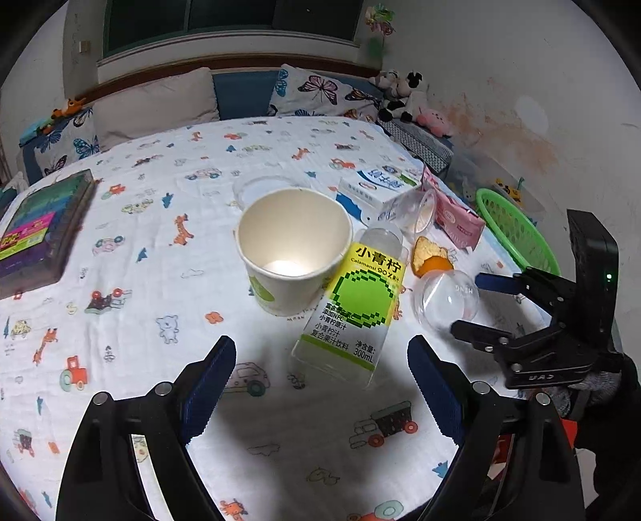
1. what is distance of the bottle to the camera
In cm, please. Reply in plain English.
16cm.
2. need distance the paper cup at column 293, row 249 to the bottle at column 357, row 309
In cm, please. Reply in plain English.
I get 8cm.
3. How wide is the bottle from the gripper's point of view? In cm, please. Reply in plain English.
I'd put it at 5cm.
